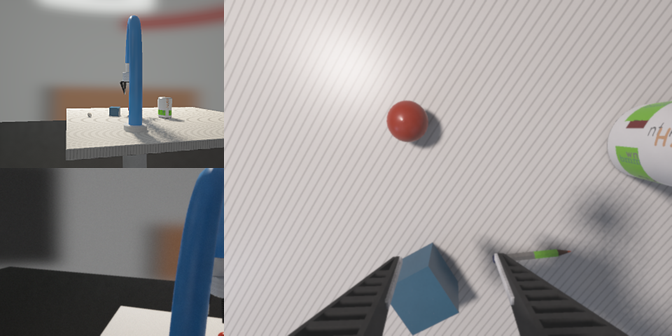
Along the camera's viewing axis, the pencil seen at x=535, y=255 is 25 cm out.
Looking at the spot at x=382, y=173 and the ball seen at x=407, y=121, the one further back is the spot at x=382, y=173.
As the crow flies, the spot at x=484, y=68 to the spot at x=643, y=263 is 28 cm.
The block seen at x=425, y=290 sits 22 cm from the camera.
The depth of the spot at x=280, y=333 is 29 cm.
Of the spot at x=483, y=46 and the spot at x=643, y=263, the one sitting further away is the spot at x=643, y=263.
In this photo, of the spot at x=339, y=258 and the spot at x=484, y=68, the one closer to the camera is the spot at x=484, y=68.
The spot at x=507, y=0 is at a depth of 21 cm.
